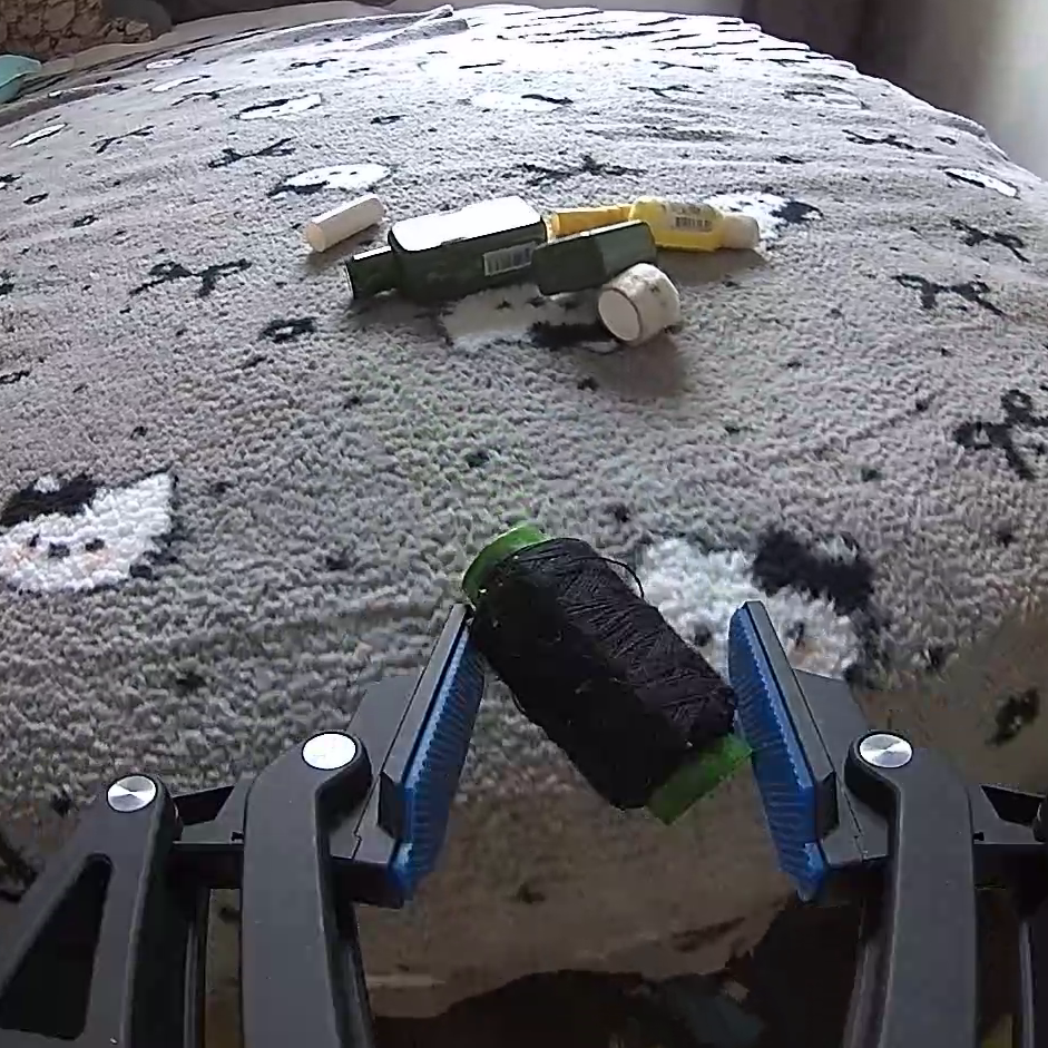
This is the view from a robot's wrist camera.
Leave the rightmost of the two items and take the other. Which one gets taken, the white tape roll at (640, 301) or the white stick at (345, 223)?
The white stick.
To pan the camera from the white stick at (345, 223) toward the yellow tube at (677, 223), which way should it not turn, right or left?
Left.
